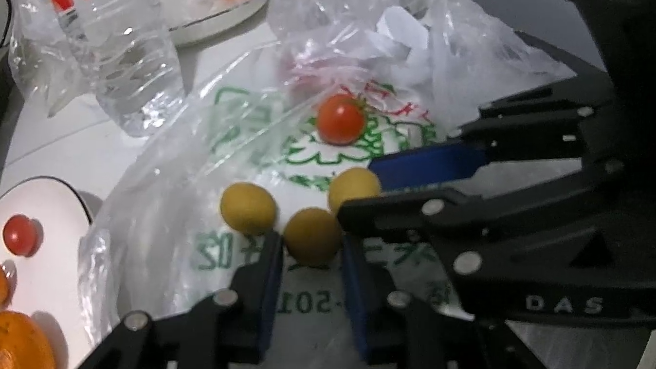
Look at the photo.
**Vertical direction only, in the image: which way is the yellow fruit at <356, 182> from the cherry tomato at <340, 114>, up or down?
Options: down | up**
down

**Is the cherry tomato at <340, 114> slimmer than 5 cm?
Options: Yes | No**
Yes

